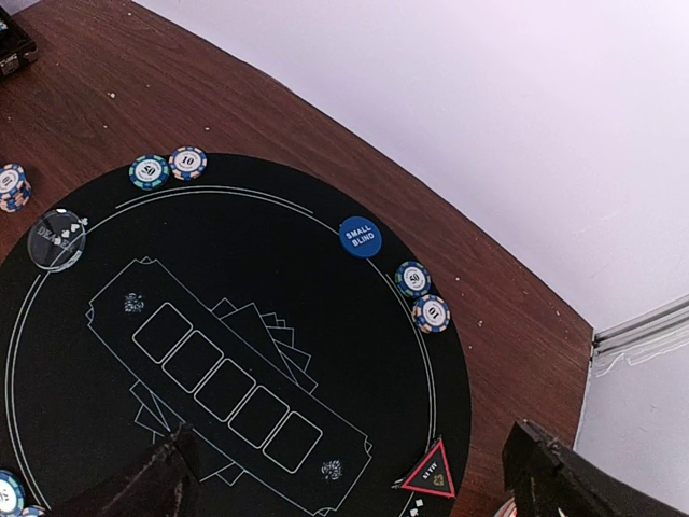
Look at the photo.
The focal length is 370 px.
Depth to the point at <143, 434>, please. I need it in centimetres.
The point at <143, 434> is at a depth of 23.1 cm.
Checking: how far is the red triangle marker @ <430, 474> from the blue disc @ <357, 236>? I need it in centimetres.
The direct distance between the red triangle marker @ <430, 474> and the blue disc @ <357, 236> works out to 25.0 cm.
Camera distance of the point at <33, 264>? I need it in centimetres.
The picture puts the point at <33, 264> at a depth of 24.5 cm.
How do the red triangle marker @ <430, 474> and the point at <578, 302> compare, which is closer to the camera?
Checking the red triangle marker @ <430, 474> against the point at <578, 302>, the one with less depth is the red triangle marker @ <430, 474>.
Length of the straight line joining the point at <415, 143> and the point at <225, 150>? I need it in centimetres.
The distance separating the point at <415, 143> and the point at <225, 150> is roughly 23.2 cm.
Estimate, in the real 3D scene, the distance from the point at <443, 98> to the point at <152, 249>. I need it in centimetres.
Measured point to point, the point at <443, 98> and the point at <152, 249> are 34.5 cm apart.
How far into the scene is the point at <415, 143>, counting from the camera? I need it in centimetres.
The point at <415, 143> sits 44.6 cm from the camera.
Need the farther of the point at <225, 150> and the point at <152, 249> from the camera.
Between the point at <225, 150> and the point at <152, 249>, the one lying at greater depth is the point at <225, 150>.
